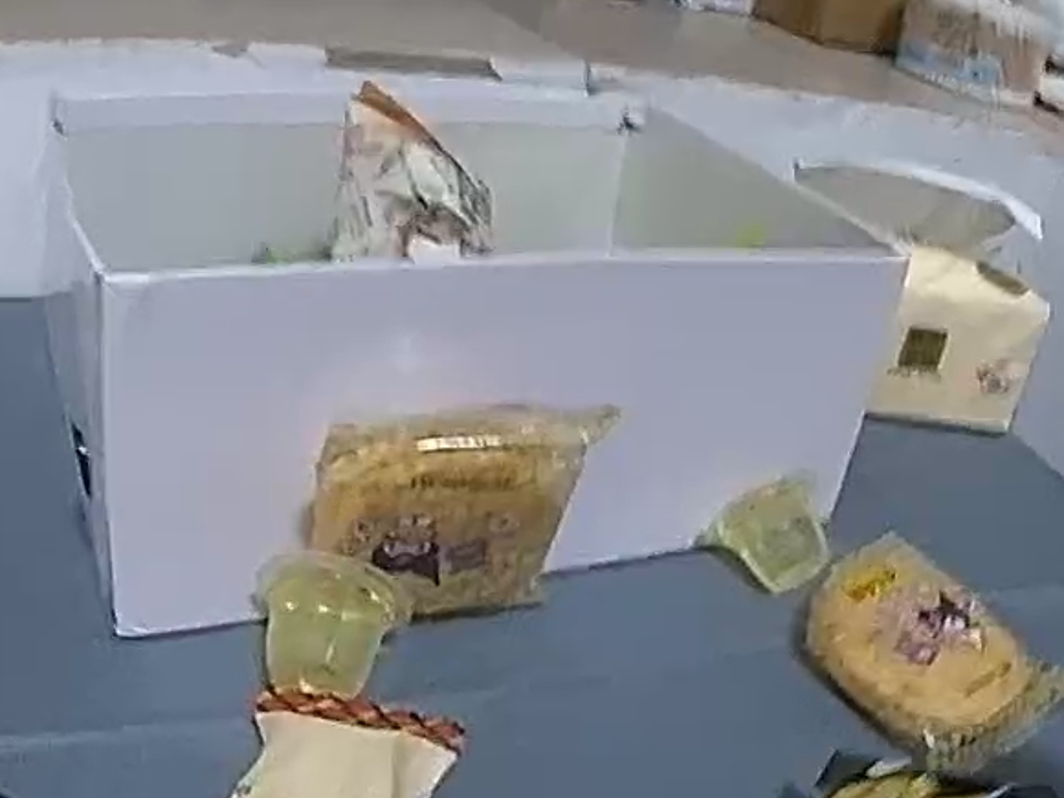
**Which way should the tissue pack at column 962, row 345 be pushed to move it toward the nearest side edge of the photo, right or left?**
Right

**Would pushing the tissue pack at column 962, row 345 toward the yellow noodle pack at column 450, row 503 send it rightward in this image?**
No

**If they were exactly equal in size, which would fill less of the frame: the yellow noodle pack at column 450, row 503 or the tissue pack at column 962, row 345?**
The tissue pack

